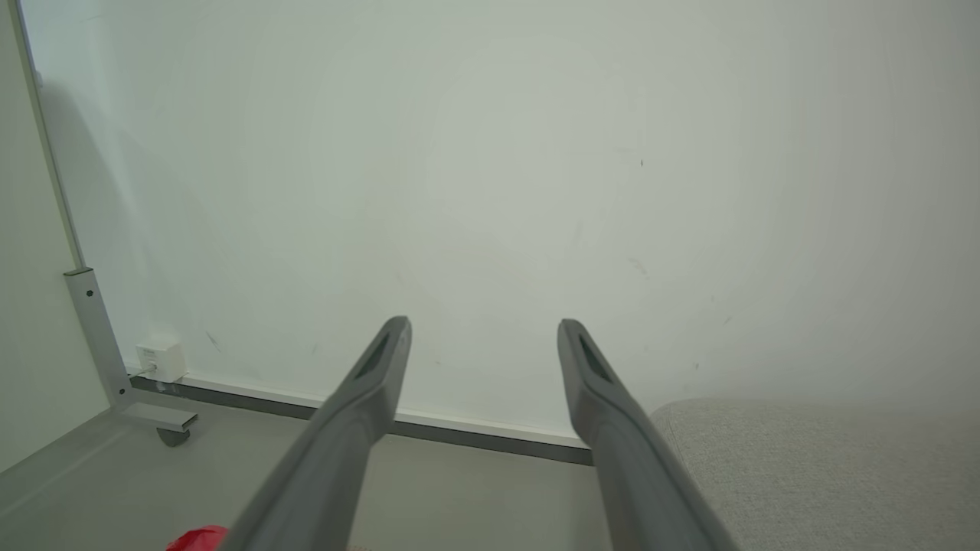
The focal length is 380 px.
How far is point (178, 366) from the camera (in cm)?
88.1
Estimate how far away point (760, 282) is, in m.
0.601
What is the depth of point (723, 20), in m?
0.493
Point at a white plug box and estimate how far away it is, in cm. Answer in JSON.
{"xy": [161, 354], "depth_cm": 84.8}
